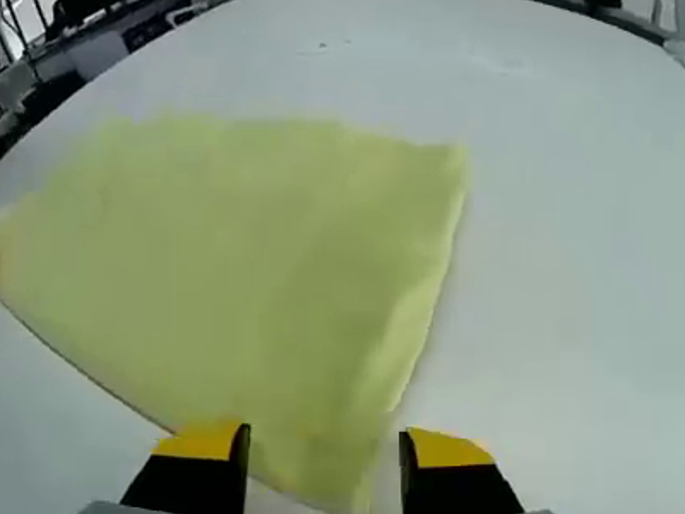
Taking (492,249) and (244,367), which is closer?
(244,367)

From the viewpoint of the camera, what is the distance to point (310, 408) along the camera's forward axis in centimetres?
14.3

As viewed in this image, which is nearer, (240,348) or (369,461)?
(369,461)

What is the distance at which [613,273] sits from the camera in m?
0.16

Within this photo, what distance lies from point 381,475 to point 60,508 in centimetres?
16.5

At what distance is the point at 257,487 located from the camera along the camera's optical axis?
0.393 ft

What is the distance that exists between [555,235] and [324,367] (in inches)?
6.07

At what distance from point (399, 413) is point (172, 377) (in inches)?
4.47

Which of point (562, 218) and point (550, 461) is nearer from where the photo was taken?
point (550, 461)

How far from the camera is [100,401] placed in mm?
157

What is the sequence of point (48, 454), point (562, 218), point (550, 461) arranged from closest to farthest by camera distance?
1. point (550, 461)
2. point (48, 454)
3. point (562, 218)

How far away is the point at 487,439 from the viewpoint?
0.12 metres

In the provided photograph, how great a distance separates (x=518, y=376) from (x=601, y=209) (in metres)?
0.14

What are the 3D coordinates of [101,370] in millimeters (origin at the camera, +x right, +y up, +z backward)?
(-141, -67, -170)

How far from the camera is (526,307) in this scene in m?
0.16

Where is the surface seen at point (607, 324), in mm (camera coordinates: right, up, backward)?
(132, -32, -142)

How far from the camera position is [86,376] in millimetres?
171

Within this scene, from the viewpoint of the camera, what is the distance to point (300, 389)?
5.91 inches

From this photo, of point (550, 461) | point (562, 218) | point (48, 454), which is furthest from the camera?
point (562, 218)

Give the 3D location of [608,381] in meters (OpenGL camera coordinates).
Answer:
(0.120, -0.054, -0.122)

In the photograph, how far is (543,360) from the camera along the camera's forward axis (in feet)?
0.46

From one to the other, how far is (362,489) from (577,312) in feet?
0.43

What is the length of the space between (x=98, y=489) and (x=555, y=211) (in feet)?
1.00
